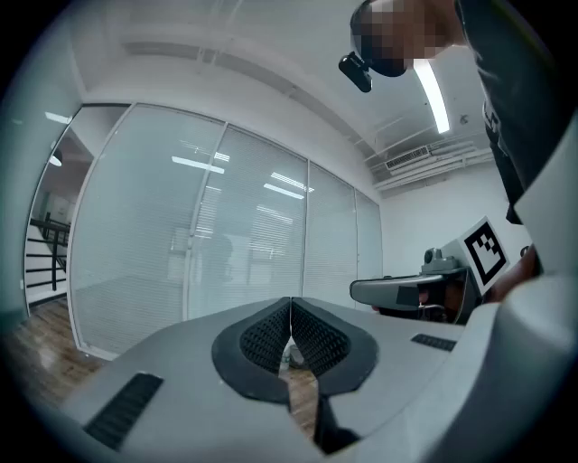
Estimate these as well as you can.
Question: Tell which is farther away: point column 361, row 269 or point column 241, row 242. Use a full sentence.
Answer: Of the pair point column 361, row 269 and point column 241, row 242, the one farther out is point column 361, row 269.

Question: Does point column 269, row 234 lie farther from the camera than point column 210, row 206?
Answer: yes

Question: Please tell me the depth of point column 274, row 220 as seen from the camera. Use a full sentence.
Answer: Point column 274, row 220 appears at a camera distance of 4.5ft.

Question: How far away does point column 197, row 168 sit from the point where this was shot? Use a full sentence.
Answer: Relative to the camera, point column 197, row 168 sits at a depth of 3.3ft.

